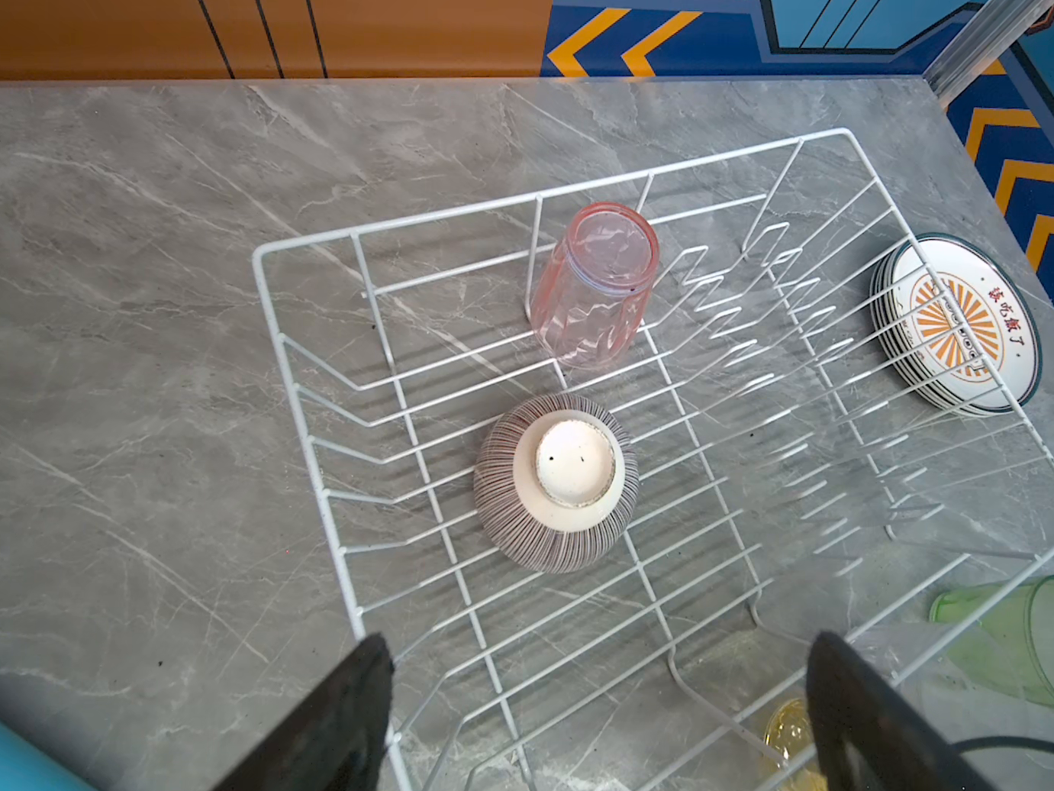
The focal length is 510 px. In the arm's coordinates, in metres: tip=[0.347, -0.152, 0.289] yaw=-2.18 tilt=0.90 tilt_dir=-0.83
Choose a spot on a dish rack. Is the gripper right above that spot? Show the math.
Dish rack: pixel (592, 691)
Spot straight below the gripper: (484, 625)
Offset right in the picture ≈ 0.074 m
Offset up in the picture ≈ -0.039 m
Picture right, in the arm's axes = (cos(yaw), sin(yaw)) = (cos(-2.18), sin(-2.18)) = (-0.572, -0.820)
Picture up, in the arm's axes = (-sin(yaw), cos(yaw)) = (0.820, -0.572)
Move = offset right × picture right + offset up × picture up = 0.074 × (-0.572, -0.820) + (-0.039) × (0.820, -0.572) = (-0.074, -0.038) m
Target = tip + move = (0.347, -0.152) + (-0.074, -0.038) = (0.273, -0.190) m
Length of the move = √((-0.074)² + (-0.038)²) = 0.083 m
Lined up (within 0.02 m)? 0.083 ≥ 0.02, so no
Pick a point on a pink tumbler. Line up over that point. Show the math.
Pink tumbler: pixel (592, 293)
Spot straight below the gripper: (484, 625)
Offset right in the picture ≈ 0.043 m
Offset up in the picture ≈ 0.176 m
Picture right, in the arm's axes = (cos(yaw), sin(yaw)) = (cos(-2.18), sin(-2.18)) = (-0.572, -0.820)
Picture up, in the arm's axes = (-sin(yaw), cos(yaw)) = (0.820, -0.572)
Move = offset right × picture right + offset up × picture up = 0.043 × (-0.572, -0.820) + 0.176 × (0.820, -0.572) = (0.120, -0.136) m
Target = tip + move = (0.347, -0.152) + (0.120, -0.136) = (0.467, -0.288) m
Length of the move = √(0.120² + (-0.136)²) = 0.181 m
Already lined up (within 0.02 m)? 0.181 ≥ 0.02, so no
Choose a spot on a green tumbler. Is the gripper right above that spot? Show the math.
Green tumbler: pixel (1050, 656)
Spot straight below the gripper: (484, 625)
Offset right in the picture ≈ 0.364 m
Offset up in the picture ≈ -0.023 m
Picture right, in the arm's axes = (cos(yaw), sin(yaw)) = (cos(-2.18), sin(-2.18)) = (-0.572, -0.820)
Picture up, in the arm's axes = (-sin(yaw), cos(yaw)) = (0.820, -0.572)
Move = offset right × picture right + offset up × picture up = 0.364 × (-0.572, -0.820) + (-0.023) × (0.820, -0.572) = (-0.227, -0.285) m
Target = tip + move = (0.347, -0.152) + (-0.227, -0.285) = (0.120, -0.437) m
Length of the move = √((-0.227)² + (-0.285)²) = 0.364 m
Lined up (within 0.02 m)? 0.364 ≥ 0.02, so no
